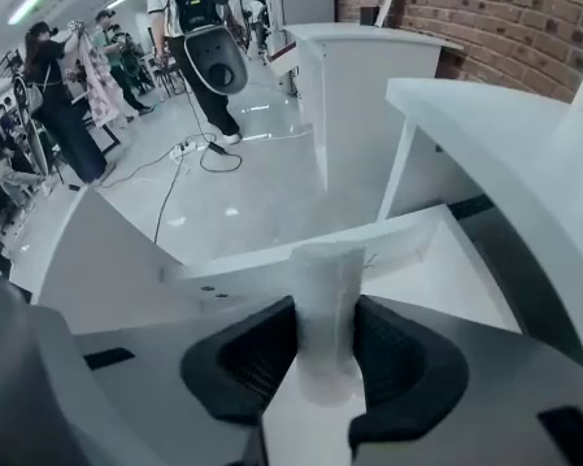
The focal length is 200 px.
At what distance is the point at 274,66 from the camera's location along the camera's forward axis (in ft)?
3.428

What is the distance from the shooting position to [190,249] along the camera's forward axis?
0.974 metres

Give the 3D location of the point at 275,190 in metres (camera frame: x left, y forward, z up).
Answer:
(0.091, 1.088, 0.237)

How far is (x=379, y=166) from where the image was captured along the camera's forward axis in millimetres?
872

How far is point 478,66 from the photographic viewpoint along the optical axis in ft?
1.100

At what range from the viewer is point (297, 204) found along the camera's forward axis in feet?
3.328

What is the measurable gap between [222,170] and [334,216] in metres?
0.793

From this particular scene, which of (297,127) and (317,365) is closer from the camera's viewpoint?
(317,365)

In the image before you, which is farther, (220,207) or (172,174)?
(172,174)

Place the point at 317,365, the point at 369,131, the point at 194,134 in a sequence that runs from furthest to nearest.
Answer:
the point at 194,134
the point at 369,131
the point at 317,365

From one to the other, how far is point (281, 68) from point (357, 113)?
85.6cm

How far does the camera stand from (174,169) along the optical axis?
1328 mm

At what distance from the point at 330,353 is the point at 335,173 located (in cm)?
87.8

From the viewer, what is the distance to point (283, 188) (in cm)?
108.3

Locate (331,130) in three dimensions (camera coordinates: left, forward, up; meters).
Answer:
(-0.149, 0.685, 0.399)

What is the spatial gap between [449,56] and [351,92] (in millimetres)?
485

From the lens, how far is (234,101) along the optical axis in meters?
1.883
